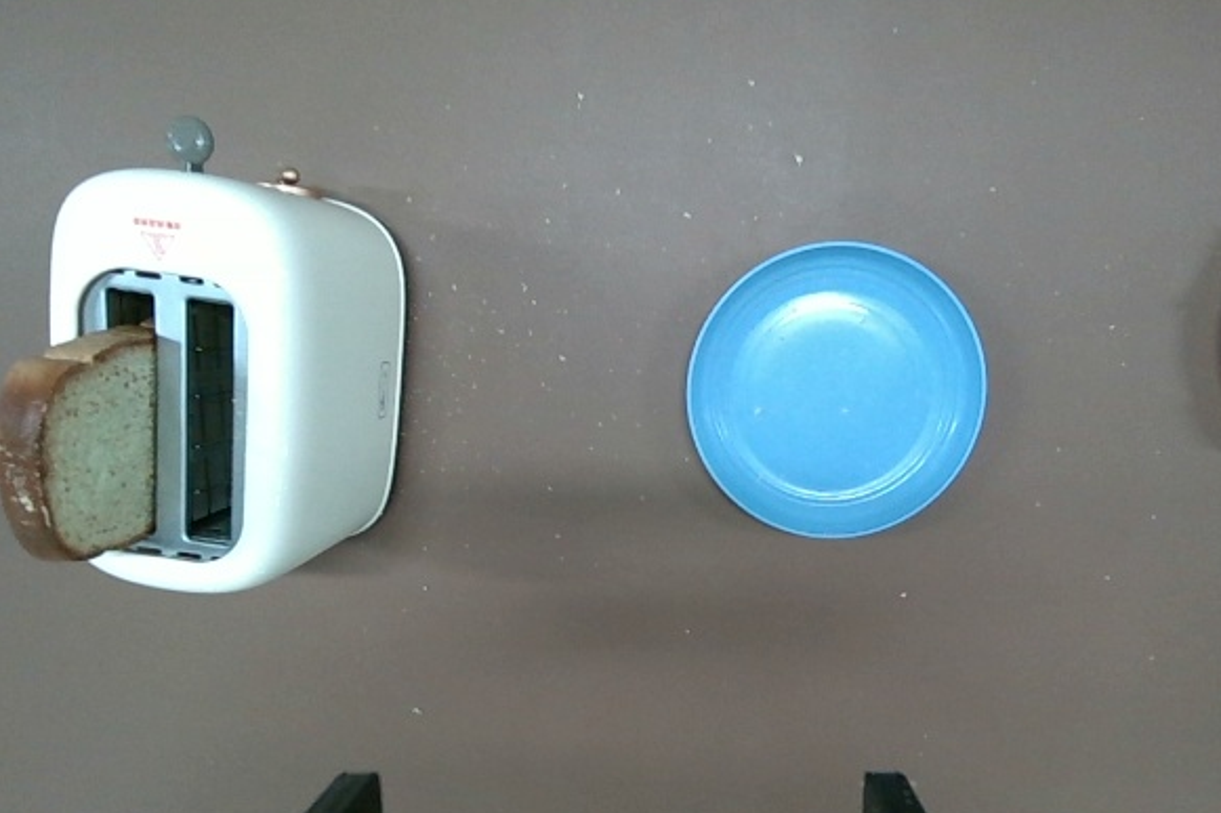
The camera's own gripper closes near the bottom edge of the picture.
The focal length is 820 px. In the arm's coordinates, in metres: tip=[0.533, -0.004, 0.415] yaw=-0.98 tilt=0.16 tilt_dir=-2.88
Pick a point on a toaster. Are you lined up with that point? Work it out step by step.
Toaster: at (314, 366)
Going straight down, the gripper lands at: (692, 435)
Gap right in the image ≈ -0.199 m
Gap up in the image ≈ 0.061 m
Image right, in the arm's axes = (cos(yaw), sin(yaw)) = (cos(-0.98), sin(-0.98)) = (0.557, -0.830)
Image up, in the arm's axes = (-sin(yaw), cos(yaw)) = (0.830, 0.557)
Move = gap right × image right + gap up × image up = -0.199 × (0.557, -0.830) + 0.061 × (0.830, 0.557) = (-0.060, 0.199) m
Target = tip + move = (0.533, -0.004) + (-0.060, 0.199) = (0.473, 0.195) m
Length of the move = √((-0.060)² + 0.199²) = 0.208 m
Lined up (within 0.02 m)? 0.208 ≥ 0.02, so no
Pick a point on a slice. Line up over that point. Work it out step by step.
Slice: at (89, 467)
Going straight down, the gripper lands at: (692, 435)
Gap right in the image ≈ -0.280 m
Gap up in the image ≈ 0.021 m (measured parallel to the ground, though from here the point appears below the landing spot)
Image right, in the arm's axes = (cos(yaw), sin(yaw)) = (cos(-0.98), sin(-0.98)) = (0.557, -0.830)
Image up, in the arm's axes = (-sin(yaw), cos(yaw)) = (0.830, 0.557)
Move = gap right × image right + gap up × image up = -0.280 × (0.557, -0.830) + 0.021 × (0.830, 0.557) = (-0.139, 0.244) m
Target = tip + move = (0.533, -0.004) + (-0.139, 0.244) = (0.394, 0.240) m
Length of the move = √((-0.139)² + 0.244²) = 0.281 m
Lined up before moving (within 0.02 m)? 0.281 ≥ 0.02, so no
